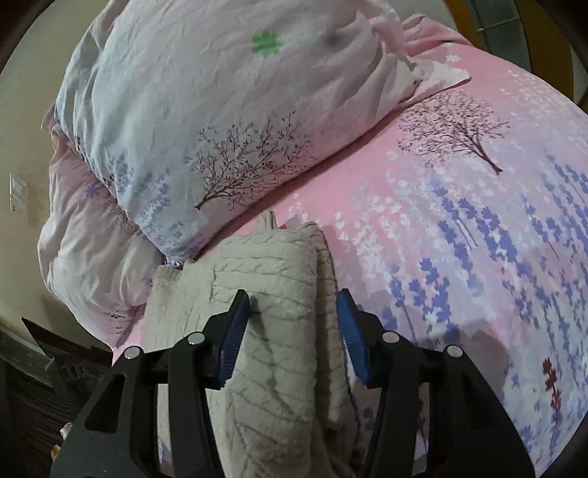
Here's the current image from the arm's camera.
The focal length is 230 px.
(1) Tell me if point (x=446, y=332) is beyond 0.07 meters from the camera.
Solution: yes
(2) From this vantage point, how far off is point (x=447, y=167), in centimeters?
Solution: It's roughly 13.1 centimeters from the lens.
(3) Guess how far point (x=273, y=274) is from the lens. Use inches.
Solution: The camera is 5.6 inches from point (x=273, y=274).
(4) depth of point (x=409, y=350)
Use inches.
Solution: Close to 2.6 inches.
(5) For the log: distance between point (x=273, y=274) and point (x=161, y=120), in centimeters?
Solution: approx 17.0 centimeters
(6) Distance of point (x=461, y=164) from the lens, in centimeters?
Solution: Looks like 12.4 centimeters.
